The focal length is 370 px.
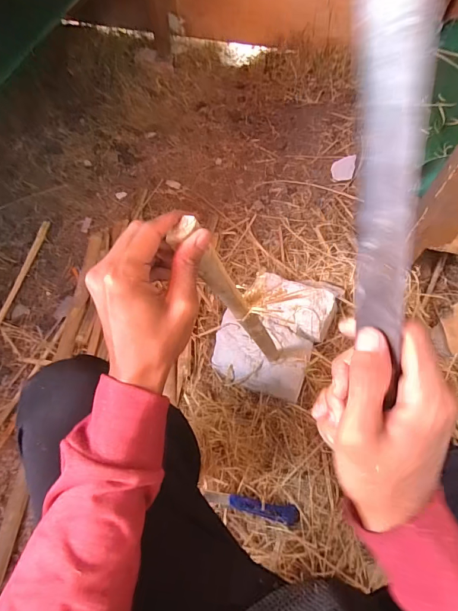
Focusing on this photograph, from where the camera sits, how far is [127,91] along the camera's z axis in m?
1.362

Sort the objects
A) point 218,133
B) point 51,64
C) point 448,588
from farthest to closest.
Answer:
point 51,64 → point 218,133 → point 448,588

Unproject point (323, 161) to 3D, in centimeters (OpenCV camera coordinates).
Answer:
(29.4, -44.7, 115.8)

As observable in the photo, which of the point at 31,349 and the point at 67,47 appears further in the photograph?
the point at 67,47

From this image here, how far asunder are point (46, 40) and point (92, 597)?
186.5 cm

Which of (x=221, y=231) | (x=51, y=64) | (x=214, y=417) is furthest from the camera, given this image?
(x=51, y=64)

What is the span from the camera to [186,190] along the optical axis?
3.702 ft

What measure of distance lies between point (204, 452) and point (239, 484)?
86mm

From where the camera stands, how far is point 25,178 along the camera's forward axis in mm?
1174

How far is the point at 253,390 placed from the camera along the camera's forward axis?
780 millimetres

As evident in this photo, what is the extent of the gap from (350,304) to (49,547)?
2.373ft

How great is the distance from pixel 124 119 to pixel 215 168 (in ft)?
1.356

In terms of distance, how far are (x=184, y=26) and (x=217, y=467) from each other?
1676 mm

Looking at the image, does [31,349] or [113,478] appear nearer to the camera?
[113,478]

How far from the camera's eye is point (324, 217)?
104.0cm

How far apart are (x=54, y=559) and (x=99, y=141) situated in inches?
50.34

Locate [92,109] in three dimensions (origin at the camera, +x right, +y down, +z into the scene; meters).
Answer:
(-0.484, -0.694, 1.317)

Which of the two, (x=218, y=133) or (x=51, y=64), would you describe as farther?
(x=51, y=64)

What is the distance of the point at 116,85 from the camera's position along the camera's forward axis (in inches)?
53.94

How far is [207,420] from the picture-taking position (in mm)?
715

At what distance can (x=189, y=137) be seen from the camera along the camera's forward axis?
125.6 centimetres

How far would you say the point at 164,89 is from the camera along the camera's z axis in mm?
1378

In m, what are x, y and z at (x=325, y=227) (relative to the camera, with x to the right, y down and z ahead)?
(0.264, -0.213, 1.015)
